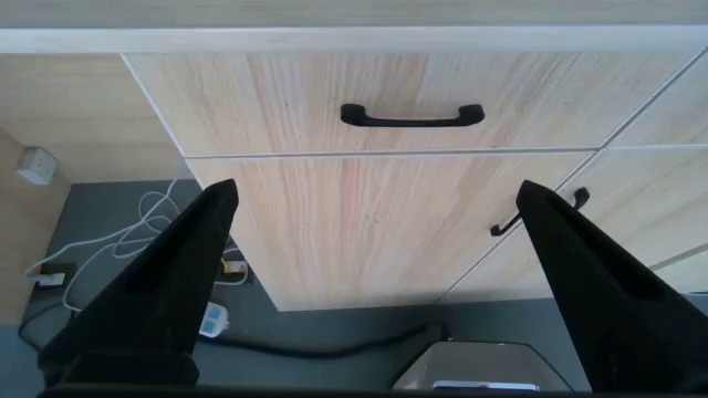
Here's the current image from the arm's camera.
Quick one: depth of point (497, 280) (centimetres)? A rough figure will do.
about 83 centimetres

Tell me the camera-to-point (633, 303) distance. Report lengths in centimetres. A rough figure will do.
about 8 centimetres

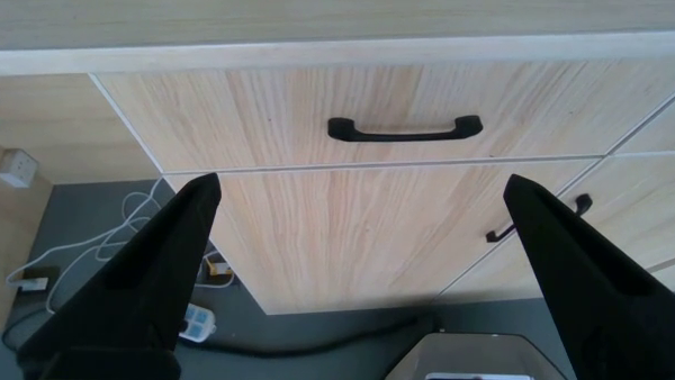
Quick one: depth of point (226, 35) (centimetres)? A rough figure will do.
about 24 centimetres

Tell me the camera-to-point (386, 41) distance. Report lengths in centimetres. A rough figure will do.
about 24 centimetres

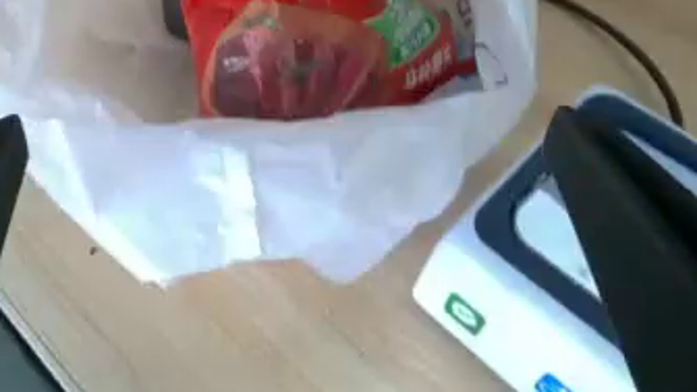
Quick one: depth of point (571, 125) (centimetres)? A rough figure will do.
about 12 centimetres

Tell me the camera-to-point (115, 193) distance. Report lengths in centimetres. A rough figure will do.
about 21 centimetres

